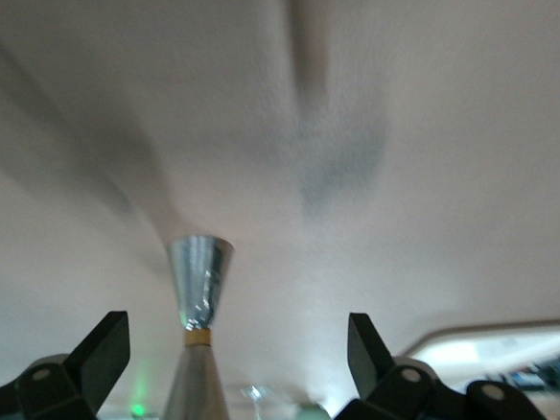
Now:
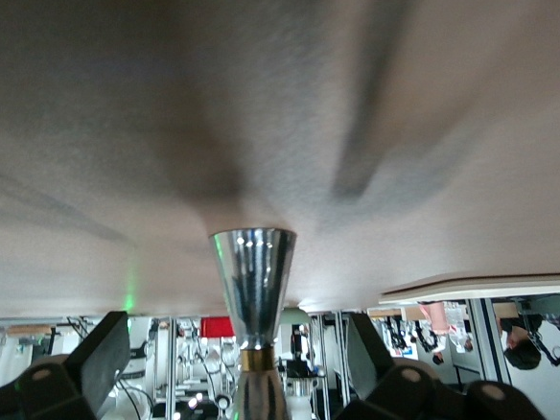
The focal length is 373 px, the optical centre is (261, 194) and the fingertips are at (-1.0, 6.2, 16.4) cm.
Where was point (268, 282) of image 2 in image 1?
[206, 284]
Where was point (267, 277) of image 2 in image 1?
[204, 278]
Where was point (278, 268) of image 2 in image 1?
[214, 273]
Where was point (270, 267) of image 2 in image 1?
[207, 271]
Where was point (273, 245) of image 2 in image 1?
[208, 251]
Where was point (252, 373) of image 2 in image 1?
[186, 350]
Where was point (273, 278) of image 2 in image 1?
[209, 282]
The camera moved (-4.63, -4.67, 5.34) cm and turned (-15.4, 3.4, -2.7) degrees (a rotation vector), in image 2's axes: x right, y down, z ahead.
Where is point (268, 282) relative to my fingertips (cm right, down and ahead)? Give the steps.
Match in image 1: (206, 284)
Lens distortion: small
With the camera's turn undone = (206, 284) rotated by (15.4, -3.4, 2.7) degrees = (183, 179)
Disparity in y = 179 - 282 = -103 px
Pixels from centre = 179 - 194 = -15 px
Depth = (focal length * move down - pixels from centre * move ahead) / disparity = (373 * (-4.67) - (-15) * 5.34) / (-103) = (-1741.91 - (-80.1)) / (-103) = -1661.81 / (-103) = 16.1 cm
Right of the camera = (x - centre x) * depth / focal length = (268 - 261) * 16.1 / 373 = 0.3 cm
Down from the camera = (y - centre y) * depth / focal length = (282 - 194) * 16.1 / 373 = 3.8 cm
From the fingertips = (right, down, depth) - fingertips = (0.3, 3.8, 16.1) - (-1.0, 6.2, 16.4) = (1.3, -2.4, -0.3) cm
Between the fingers? no
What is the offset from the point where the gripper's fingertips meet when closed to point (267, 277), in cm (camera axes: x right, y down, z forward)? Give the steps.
Match in image 1: (204, 278)
Lens distortion: small
With the camera's turn undone = (204, 278) rotated by (15.4, -3.4, 2.7) degrees = (181, 173)
Disparity in y = 173 - 277 = -104 px
Pixels from centre = 173 - 194 = -21 px
Depth = (focal length * move down - pixels from centre * move ahead) / disparity = (373 * (-4.67) - (-21) * 5.34) / (-104) = (-1741.91 - (-112.14)) / (-104) = -1629.77 / (-104) = 15.7 cm
Right of the camera = (x - centre x) * depth / focal length = (267 - 261) * 15.7 / 373 = 0.3 cm
Down from the camera = (y - centre y) * depth / focal length = (277 - 194) * 15.7 / 373 = 3.5 cm
From the fingertips = (right, down, depth) - fingertips = (0.3, 3.5, 15.7) - (-1.0, 6.2, 16.4) = (1.3, -2.7, -0.7) cm
Between the fingers? no
